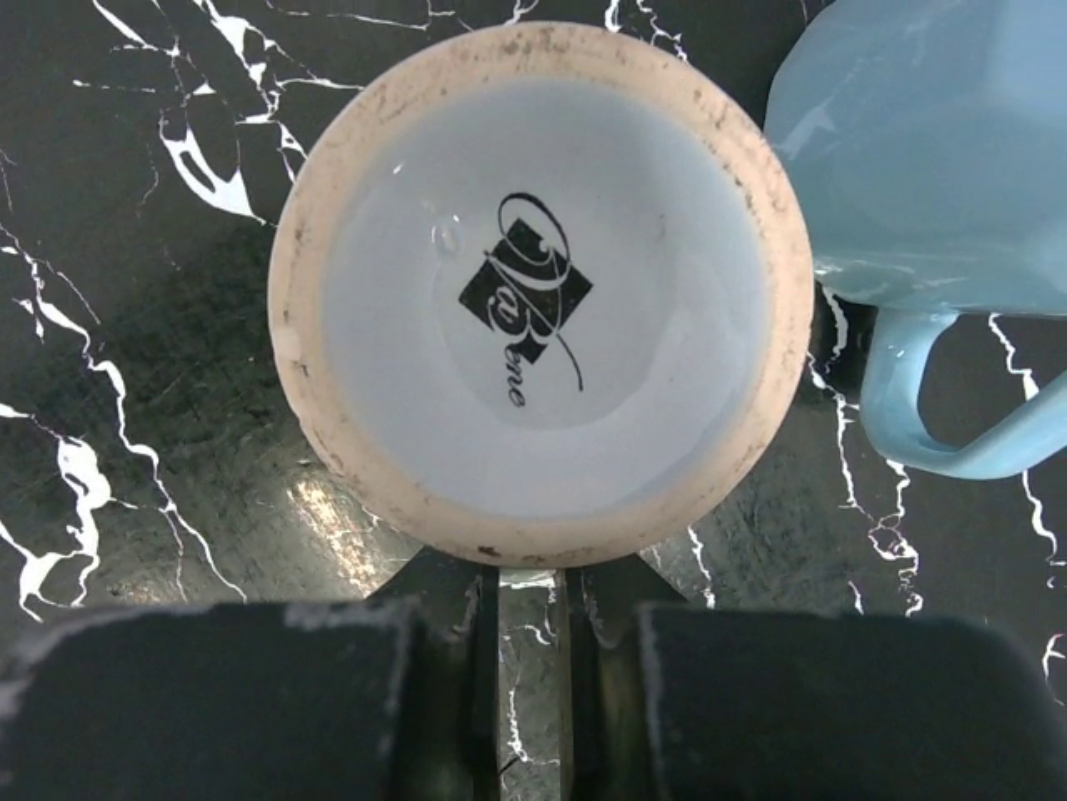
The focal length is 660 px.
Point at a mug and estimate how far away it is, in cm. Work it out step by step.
Location: (542, 279)
Edges: (350, 104), (732, 487)
Apparent size = √((732 - 350)² + (487 - 104)²) = 541 px
Physical size ≈ 7.0 cm
Distance = focal length × physical size / apparent size = 660 × 7.0 / 541 = 8.5 cm
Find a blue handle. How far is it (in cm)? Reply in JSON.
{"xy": [1031, 433], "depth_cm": 12.0}
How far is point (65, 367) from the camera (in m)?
0.17
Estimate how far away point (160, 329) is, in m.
0.17
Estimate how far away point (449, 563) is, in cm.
9.4
